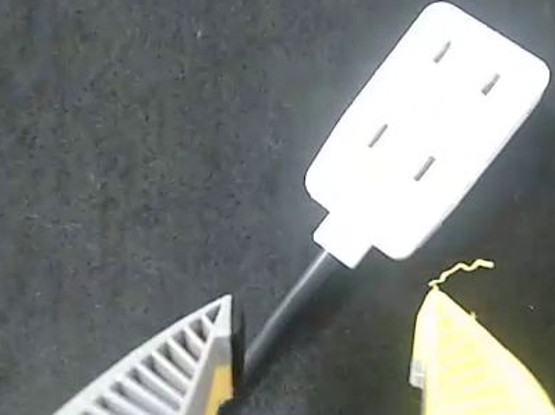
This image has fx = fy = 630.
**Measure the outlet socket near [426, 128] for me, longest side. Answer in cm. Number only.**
5.6

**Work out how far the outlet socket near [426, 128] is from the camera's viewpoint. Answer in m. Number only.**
0.128

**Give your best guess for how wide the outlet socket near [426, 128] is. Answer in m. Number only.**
0.030

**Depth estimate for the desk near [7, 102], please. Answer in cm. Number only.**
17.2

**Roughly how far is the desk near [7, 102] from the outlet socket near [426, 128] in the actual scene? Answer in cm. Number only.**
11.2

